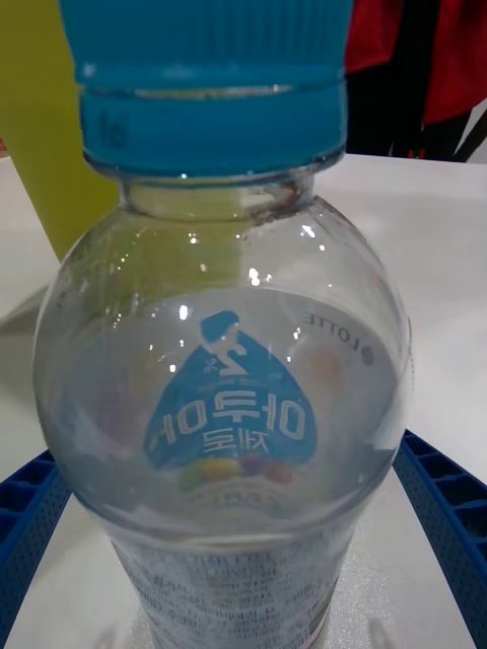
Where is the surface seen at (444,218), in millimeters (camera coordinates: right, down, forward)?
(249, -133, 486)

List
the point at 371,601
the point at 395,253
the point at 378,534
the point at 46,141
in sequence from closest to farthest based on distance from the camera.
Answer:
the point at 371,601 → the point at 378,534 → the point at 46,141 → the point at 395,253

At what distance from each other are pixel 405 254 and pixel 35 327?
367 millimetres

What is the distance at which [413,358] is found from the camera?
291 millimetres

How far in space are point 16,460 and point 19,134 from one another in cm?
19.9

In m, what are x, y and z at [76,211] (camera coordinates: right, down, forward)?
(-0.112, -0.078, 0.268)

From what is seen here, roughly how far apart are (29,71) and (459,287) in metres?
0.363

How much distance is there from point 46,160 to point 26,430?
0.172m

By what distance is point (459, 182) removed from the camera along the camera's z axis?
586 millimetres

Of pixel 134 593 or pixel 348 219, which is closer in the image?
pixel 134 593

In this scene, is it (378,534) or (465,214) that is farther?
(465,214)

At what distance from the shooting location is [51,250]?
0.460 meters

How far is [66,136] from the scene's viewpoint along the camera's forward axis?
23.1 centimetres

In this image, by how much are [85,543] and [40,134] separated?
230mm

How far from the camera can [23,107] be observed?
22.7 centimetres

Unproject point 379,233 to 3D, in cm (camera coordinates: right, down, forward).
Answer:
(16.0, -10.8, 46.1)

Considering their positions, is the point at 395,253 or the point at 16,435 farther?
the point at 395,253

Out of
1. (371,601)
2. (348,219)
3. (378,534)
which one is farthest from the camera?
(348,219)

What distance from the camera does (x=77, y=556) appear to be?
192 mm

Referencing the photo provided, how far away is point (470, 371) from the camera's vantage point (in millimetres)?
280

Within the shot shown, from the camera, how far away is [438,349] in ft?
0.983

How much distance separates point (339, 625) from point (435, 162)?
706 mm

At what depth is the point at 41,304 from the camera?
0.371m
